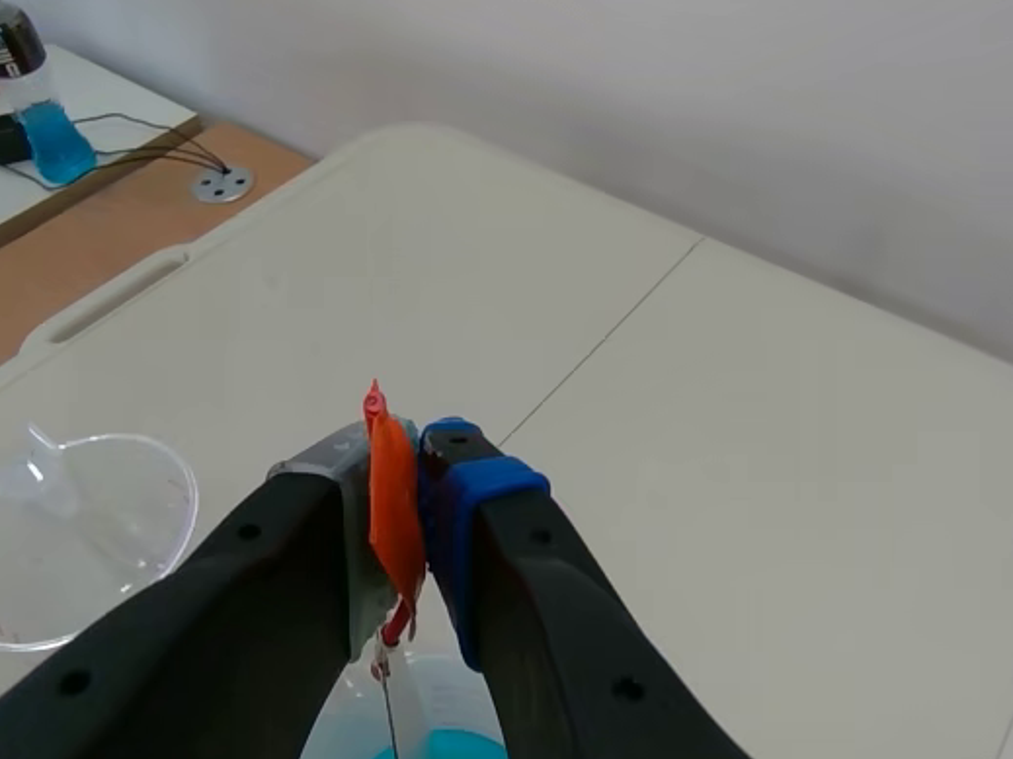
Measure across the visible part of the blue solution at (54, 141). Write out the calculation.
True size ≈ 5.9 cm
Endpoints: (31, 153), (76, 130)
Size in pixels = sqrt((76 - 31)^2 + (153 - 130)^2) = 51 px
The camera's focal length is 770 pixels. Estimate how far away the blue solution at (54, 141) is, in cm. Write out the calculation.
Distance from the camera = focal length * true size / size in pixels = 770 * 5.9 / 51 = 89.1 cm
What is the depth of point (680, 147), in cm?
63.1
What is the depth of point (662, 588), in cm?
35.6
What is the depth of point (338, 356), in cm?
45.0
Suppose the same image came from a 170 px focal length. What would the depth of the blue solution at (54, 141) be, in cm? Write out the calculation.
Distance from the camera = focal length * true size / size in pixels = 170 * 5.9 / 51 = 19.7 cm
